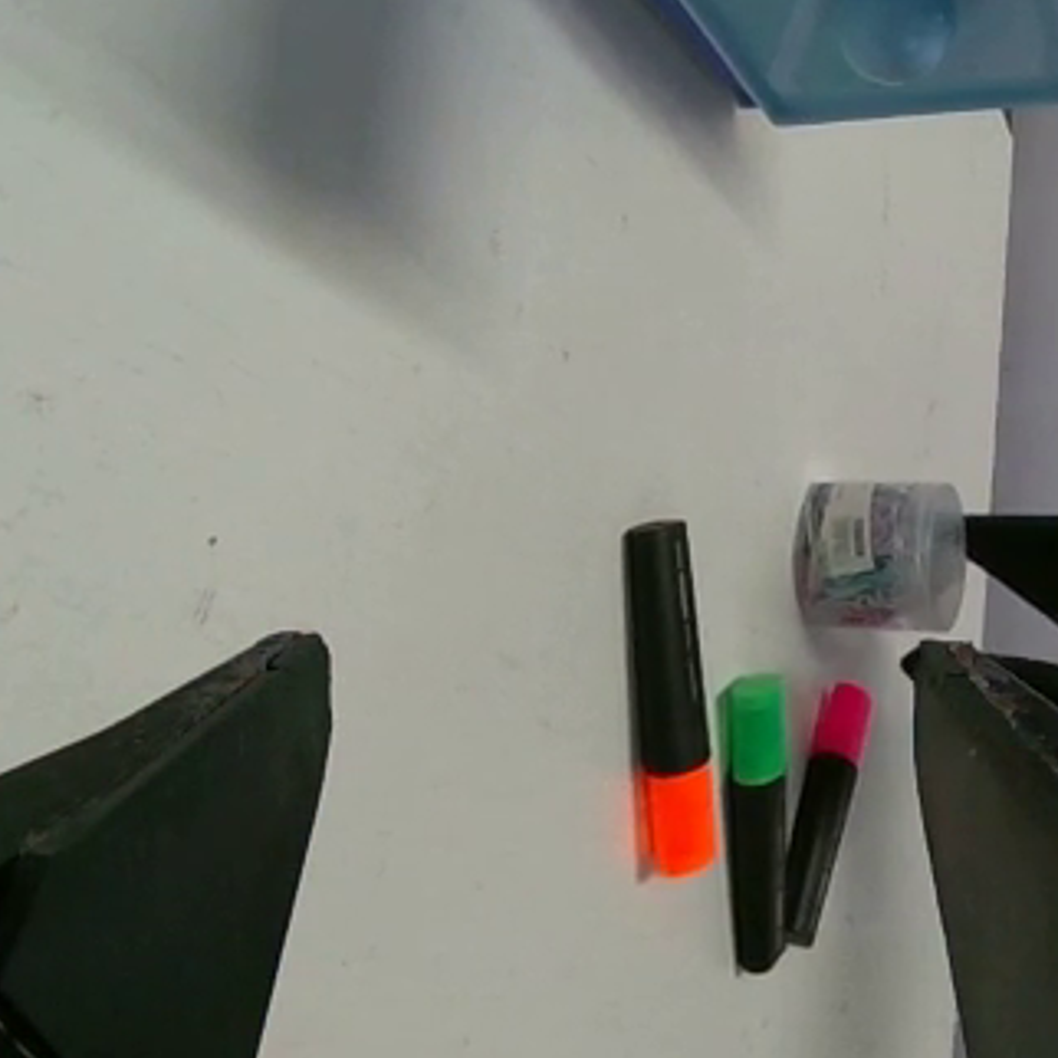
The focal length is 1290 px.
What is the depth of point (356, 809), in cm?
26.9
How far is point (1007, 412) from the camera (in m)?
0.899
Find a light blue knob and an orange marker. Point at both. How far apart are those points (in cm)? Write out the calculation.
Light blue knob: pixel (895, 14), depth ≈ 20.3 cm
Orange marker: pixel (675, 770), depth ≈ 38.1 cm
Difference in the image plane ≈ 15.7 cm
Depth difference = 38.1 - 20.3 = 17.8 cm
Total distance = √(difference in the image plane² + depth difference²) = √(15.7² + 17.8²) = 23.7 cm
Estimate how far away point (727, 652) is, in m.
0.444
